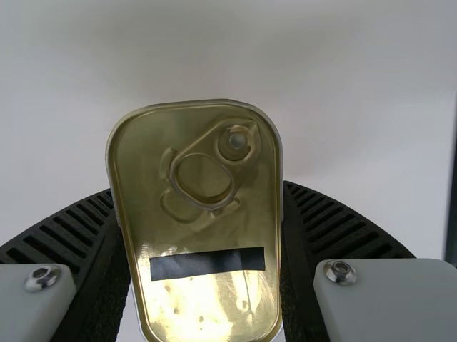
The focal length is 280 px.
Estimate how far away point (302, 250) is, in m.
0.078
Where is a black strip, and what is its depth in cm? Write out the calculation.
Position in the image: (175, 266)
Edge pixels: (151, 269), (264, 258)
Size in the image = √((264 − 151)² + (269 − 258)²) = 114 px
Actual size ≈ 3.8 cm
Distance from the camera = focal length × actual size / size in the image = 280 × 3.8 / 114 = 9.3 cm
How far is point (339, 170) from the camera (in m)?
0.212
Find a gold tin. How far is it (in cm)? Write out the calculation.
Position in the image: (194, 165)
Edge pixels: (118, 220), (281, 220)
Size in the image = 281 − 118 = 163 px
Actual size ≈ 5.3 cm
Distance from the camera = focal length × actual size / size in the image = 280 × 5.3 / 163 = 9.1 cm
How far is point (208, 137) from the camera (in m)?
0.088
